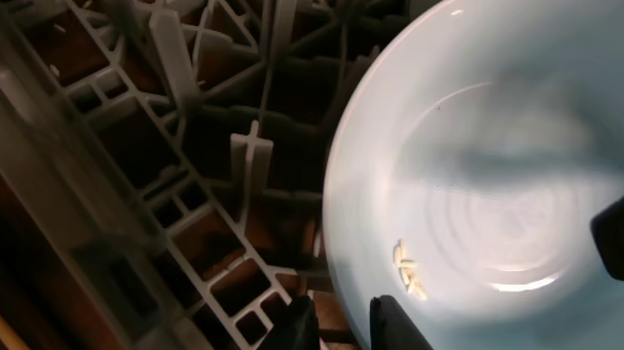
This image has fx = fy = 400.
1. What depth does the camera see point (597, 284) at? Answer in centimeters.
12.5 cm
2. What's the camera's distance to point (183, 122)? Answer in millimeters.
203 mm
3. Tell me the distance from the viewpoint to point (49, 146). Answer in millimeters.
132 mm
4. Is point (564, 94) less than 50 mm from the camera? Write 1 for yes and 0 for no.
0
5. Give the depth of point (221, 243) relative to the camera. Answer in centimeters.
19.9 cm
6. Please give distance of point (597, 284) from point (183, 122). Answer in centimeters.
18.7 cm
